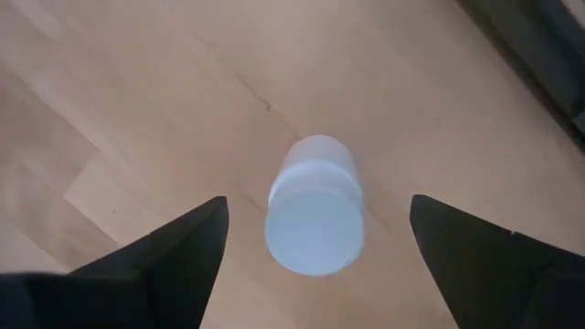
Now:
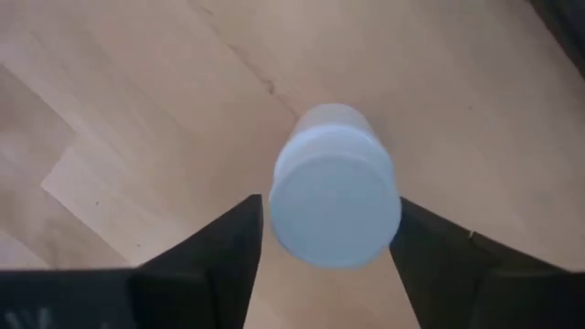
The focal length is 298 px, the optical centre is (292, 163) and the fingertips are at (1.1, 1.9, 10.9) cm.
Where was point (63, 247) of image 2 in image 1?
[82, 252]
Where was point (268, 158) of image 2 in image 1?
[266, 169]
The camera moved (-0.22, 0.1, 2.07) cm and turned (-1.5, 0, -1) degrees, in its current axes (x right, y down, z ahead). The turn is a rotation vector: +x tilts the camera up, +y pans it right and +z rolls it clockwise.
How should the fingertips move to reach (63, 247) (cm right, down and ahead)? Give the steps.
In image 1: (82, 252)
Lens distortion: small
Corrected for the turn = (82, 252) rotated by (1.5, 0, 1) degrees = (82, 240)
Parallax in x = 82 - 63 = 19 px
Pixels from centre = 82 - 292 = -210 px
Depth = (focal length * move right - pixels from centre * move ahead) / parallax = (298 * (-0.22) - (-210) * 2.07) / 19 = (-65.56 - (-434.7)) / 19 = 369.14 / 19 = 19.4 cm
Right of the camera: about -15.1 cm
Down from the camera: about 5.5 cm
From the fingertips = (right, down, depth) - fingertips = (-15.1, 5.5, 19.4) - (1.1, 1.9, 10.9) = (-16.2, 3.6, 8.5) cm
Would closing now pinch that exact spot? no
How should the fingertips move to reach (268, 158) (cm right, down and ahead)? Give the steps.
In image 1: (266, 169)
Lens distortion: small
Corrected for the turn = (266, 169) rotated by (1.5, 0, 1) degrees = (266, 161)
Parallax in y = 161 - 158 = 3 px, too small to triangulate
Depth by eye: about 15.9 cm
Right of the camera = (x - centre x) * depth / focal length = (268 - 292) * 15.9 / 298 = -1.3 cm
Down from the camera = (y - centre y) * depth / focal length = (158 - 163) * 15.9 / 298 = -0.3 cm
From the fingertips = (right, down, depth) - fingertips = (-1.3, -0.3, 15.9) - (1.1, 1.9, 10.9) = (-2.4, -2.2, 5.0) cm
Would closing now pinch that exact spot? no
